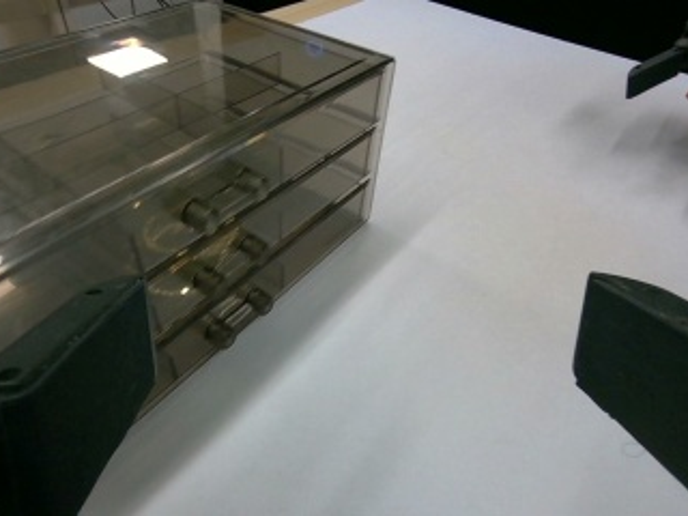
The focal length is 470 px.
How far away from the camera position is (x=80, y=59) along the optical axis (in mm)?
216

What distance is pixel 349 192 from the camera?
260 millimetres

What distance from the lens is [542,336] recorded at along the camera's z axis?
0.25 metres

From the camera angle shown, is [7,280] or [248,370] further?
[248,370]

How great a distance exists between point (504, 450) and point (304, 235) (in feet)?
0.44

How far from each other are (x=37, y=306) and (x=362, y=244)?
0.19 m

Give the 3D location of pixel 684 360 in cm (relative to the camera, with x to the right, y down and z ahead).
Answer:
(5.0, 1.5, 7.0)

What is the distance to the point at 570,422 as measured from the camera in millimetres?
211

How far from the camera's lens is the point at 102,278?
143mm

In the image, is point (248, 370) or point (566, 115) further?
point (566, 115)

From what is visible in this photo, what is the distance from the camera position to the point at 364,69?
21.3 cm

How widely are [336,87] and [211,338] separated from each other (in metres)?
0.12

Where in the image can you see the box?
(84,194)

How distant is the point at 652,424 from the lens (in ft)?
0.25

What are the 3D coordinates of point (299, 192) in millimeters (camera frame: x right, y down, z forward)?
(-21, -30, 216)

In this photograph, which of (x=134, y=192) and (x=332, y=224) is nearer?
(x=134, y=192)

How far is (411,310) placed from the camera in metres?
0.25

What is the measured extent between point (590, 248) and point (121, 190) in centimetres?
27.8
